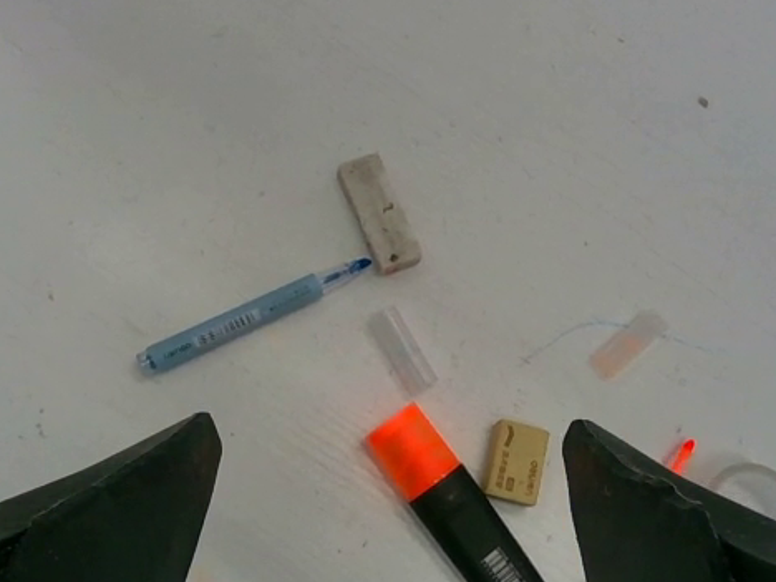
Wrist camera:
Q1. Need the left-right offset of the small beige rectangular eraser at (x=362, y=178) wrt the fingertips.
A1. left by 2 cm

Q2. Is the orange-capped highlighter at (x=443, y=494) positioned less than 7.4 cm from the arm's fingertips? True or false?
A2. false

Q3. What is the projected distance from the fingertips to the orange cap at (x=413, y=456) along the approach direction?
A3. 5 cm

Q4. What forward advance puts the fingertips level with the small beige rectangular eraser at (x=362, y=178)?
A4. 17 cm

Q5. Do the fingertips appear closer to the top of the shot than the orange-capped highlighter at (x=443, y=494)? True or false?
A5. true

